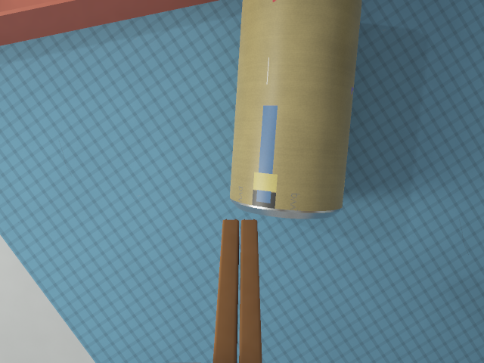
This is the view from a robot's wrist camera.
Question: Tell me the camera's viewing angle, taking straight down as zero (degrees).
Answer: about 6 degrees

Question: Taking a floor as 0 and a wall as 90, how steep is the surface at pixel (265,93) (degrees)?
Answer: about 32 degrees

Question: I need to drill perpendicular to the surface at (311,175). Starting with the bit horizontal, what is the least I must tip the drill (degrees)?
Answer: about 77 degrees

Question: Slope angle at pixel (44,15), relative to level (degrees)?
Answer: about 90 degrees

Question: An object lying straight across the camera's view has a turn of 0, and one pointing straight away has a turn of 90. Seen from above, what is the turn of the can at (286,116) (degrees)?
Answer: about 86 degrees

